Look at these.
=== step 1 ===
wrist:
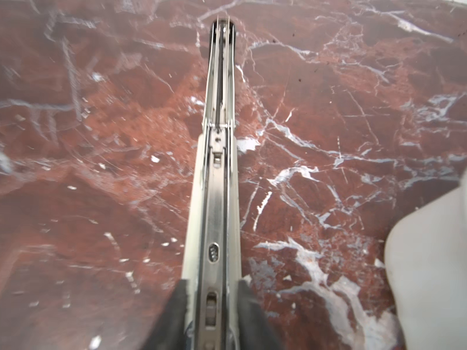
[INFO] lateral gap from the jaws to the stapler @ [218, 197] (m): 0.007 to the right
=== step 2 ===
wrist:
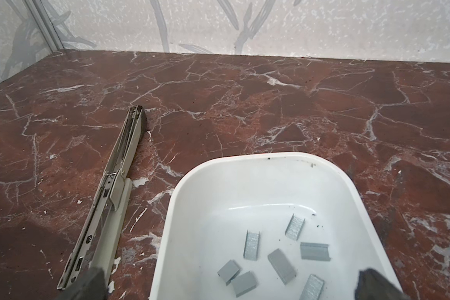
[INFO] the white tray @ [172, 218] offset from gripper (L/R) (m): 0.045 to the left
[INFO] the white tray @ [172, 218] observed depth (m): 0.224
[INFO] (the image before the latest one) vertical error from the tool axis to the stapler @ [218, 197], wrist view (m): 0.024 up
